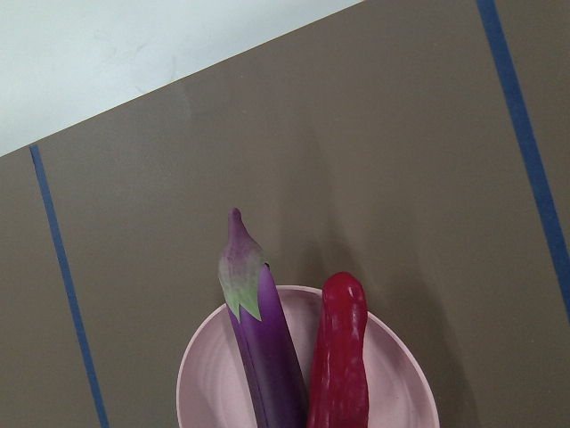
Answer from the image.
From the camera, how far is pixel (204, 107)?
34.3 centimetres
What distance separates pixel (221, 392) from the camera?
34.9 centimetres
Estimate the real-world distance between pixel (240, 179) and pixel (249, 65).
9.1 centimetres
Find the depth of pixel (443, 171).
29.1 centimetres
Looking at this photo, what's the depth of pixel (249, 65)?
32.9 centimetres
